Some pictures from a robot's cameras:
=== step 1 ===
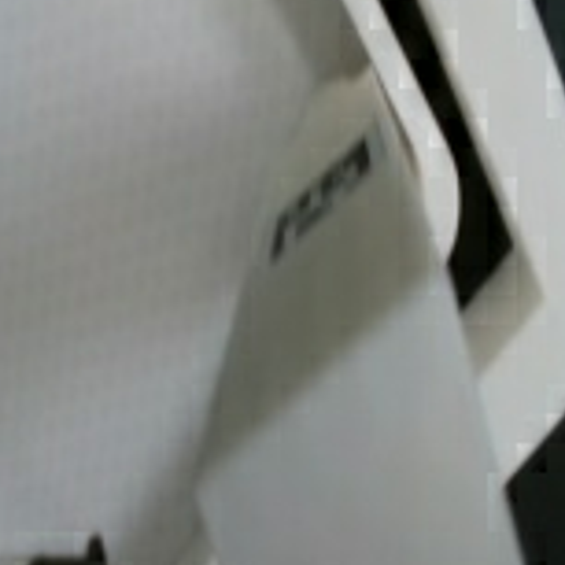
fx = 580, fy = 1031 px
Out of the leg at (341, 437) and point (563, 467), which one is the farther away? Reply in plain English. That's point (563, 467).
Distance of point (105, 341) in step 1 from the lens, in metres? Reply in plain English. 0.203 metres.
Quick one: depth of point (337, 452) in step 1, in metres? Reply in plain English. It's roughly 0.062 metres from the lens.
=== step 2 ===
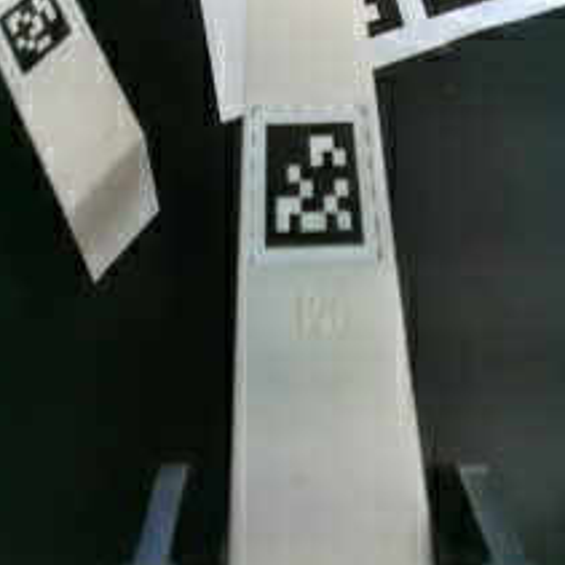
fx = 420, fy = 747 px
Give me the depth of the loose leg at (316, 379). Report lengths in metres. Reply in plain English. I'd estimate 0.076 metres.
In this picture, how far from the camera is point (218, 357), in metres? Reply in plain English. Around 0.166 metres.
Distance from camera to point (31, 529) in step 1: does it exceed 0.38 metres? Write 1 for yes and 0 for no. 0
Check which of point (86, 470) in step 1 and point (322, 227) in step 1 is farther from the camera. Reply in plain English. Point (86, 470) in step 1 is further.
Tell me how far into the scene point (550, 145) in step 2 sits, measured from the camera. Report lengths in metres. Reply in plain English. About 0.202 metres.
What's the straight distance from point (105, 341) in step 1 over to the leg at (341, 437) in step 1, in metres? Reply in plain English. Somewhere around 0.156 metres.
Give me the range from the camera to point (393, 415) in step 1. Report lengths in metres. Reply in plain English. About 0.061 metres.
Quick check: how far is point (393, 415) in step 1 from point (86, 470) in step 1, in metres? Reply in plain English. Somewhere around 0.174 metres.
